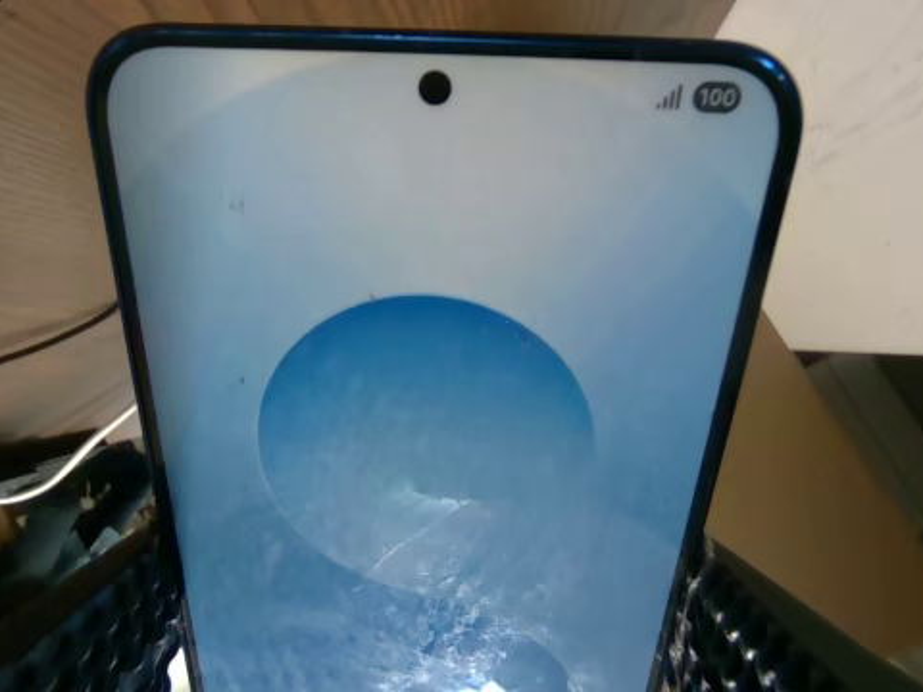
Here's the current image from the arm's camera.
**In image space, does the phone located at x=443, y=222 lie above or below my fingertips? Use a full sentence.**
In the photo, the phone located at x=443, y=222 is above the fingertips.

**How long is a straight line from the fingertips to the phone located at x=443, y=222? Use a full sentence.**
From the end effector fingertips to the phone located at x=443, y=222 it is 0.054 m.

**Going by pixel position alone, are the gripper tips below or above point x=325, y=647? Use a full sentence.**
In the picture, the gripper tips are above point x=325, y=647.

